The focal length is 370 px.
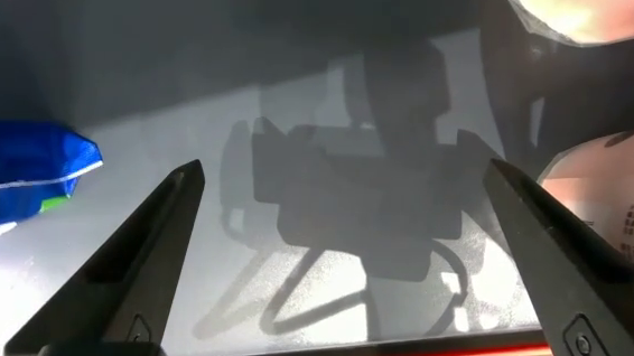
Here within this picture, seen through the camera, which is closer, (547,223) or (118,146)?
(547,223)

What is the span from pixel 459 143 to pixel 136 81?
0.168 meters

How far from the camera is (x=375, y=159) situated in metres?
0.170

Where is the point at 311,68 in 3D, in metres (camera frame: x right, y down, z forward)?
(-0.002, -0.052, 0.177)

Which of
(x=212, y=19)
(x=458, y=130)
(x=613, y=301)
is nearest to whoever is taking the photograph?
(x=613, y=301)

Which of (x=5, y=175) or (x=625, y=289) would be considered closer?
(x=625, y=289)

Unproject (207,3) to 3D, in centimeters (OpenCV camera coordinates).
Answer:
(-5.6, -8.9, 18.9)

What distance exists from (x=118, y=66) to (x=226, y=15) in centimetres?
6.7

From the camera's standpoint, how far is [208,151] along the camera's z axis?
0.614ft

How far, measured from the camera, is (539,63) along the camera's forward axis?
15.7 centimetres

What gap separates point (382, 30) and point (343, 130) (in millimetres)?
49

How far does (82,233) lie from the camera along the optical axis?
202 millimetres

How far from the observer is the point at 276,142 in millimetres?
180

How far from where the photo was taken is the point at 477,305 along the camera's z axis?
15.8 centimetres

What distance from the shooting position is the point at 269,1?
0.182m

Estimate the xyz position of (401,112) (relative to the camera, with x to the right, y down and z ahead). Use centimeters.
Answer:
(3.9, -3.0, 16.8)

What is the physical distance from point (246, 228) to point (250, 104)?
6.2 cm

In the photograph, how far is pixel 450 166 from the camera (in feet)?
0.535

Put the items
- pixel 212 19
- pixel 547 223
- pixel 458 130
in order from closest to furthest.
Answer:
pixel 547 223 < pixel 458 130 < pixel 212 19

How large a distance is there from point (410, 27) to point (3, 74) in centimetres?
23.2

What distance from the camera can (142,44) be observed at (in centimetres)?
19.7

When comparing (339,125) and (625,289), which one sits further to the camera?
(339,125)
